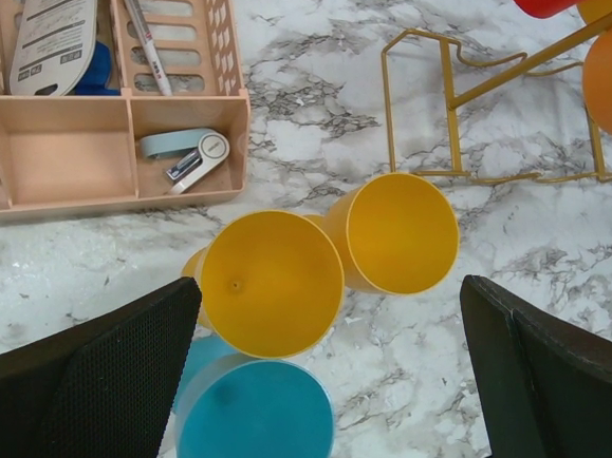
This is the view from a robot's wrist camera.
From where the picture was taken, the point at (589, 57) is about 11.8 inches away.
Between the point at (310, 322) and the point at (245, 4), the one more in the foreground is the point at (310, 322).
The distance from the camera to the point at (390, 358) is 18.1 inches.
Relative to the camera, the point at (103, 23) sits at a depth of 15.6 inches.
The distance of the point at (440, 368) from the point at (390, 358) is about 2.5 inches.
